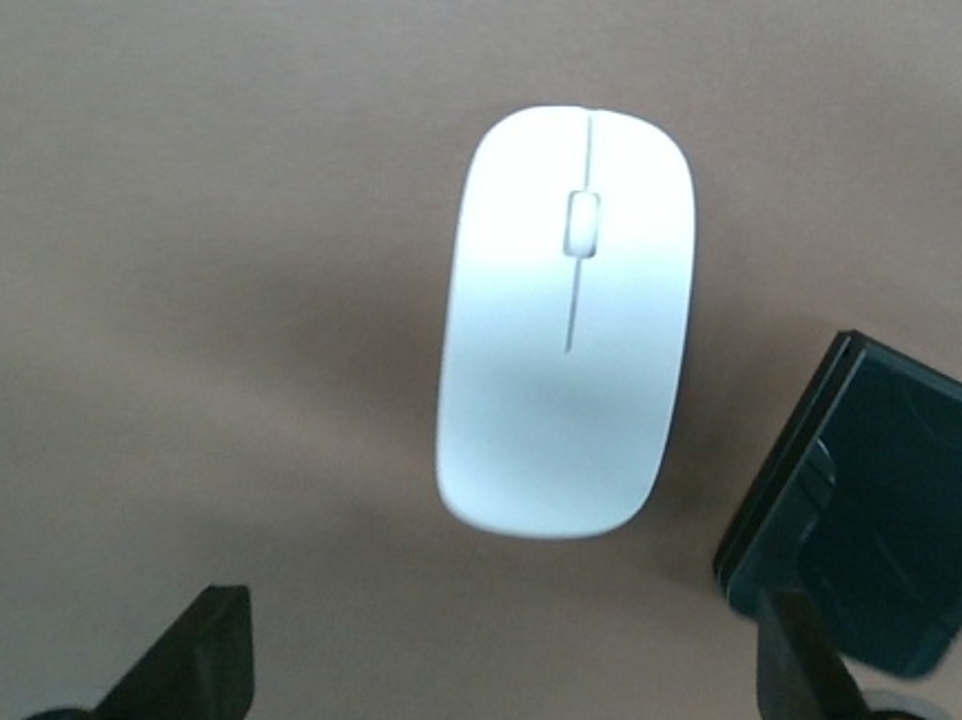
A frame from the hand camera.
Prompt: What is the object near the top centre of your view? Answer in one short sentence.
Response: It is a white computer mouse.

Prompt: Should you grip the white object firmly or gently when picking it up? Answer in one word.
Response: Gently

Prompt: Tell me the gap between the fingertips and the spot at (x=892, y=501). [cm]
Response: 13

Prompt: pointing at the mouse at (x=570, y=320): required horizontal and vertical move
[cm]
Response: right 1 / up 5

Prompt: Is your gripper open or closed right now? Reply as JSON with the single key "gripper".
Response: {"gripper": "open"}

